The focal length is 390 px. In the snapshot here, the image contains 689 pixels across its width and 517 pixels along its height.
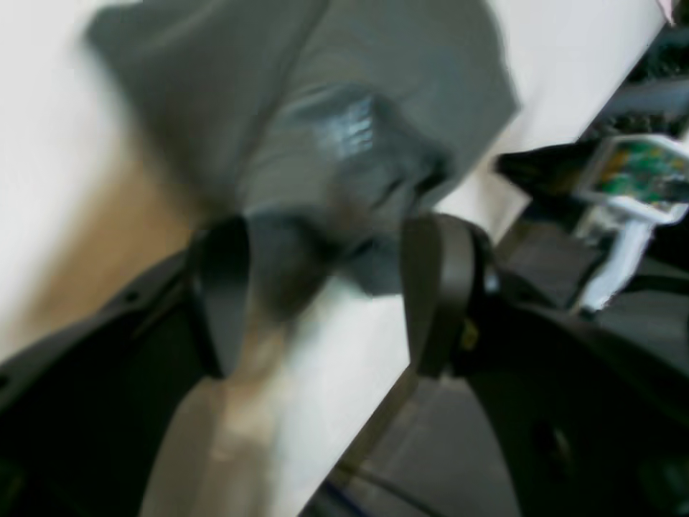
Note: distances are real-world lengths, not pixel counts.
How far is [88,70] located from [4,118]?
32 millimetres

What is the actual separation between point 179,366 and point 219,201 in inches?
3.73

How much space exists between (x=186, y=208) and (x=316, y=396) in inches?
5.35

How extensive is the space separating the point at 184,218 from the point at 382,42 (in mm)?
132

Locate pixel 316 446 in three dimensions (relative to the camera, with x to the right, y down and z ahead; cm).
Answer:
(-1.8, 11.7, 24.2)

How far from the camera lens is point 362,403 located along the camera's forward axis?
0.27 m

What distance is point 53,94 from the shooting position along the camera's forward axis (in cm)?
13.1

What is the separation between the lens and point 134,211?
15.3 centimetres

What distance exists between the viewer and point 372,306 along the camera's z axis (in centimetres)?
26.1

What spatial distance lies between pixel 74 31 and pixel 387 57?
138 millimetres

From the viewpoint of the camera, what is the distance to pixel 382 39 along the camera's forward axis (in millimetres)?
200

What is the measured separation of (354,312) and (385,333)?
3.8 centimetres

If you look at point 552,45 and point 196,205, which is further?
point 552,45

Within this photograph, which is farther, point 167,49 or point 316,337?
point 316,337

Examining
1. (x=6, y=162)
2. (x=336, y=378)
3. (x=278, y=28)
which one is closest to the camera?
(x=6, y=162)

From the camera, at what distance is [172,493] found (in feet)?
0.59

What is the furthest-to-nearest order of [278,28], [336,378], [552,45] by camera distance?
[552,45] → [336,378] → [278,28]

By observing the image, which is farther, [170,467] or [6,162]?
[170,467]

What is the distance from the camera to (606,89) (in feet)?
1.72

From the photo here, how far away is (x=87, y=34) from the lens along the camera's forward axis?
13.4 cm

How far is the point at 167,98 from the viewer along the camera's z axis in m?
0.15

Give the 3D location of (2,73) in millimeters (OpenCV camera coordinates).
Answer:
(-109, -59, 121)

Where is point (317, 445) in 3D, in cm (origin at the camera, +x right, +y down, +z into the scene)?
(-1.7, 11.7, 24.2)
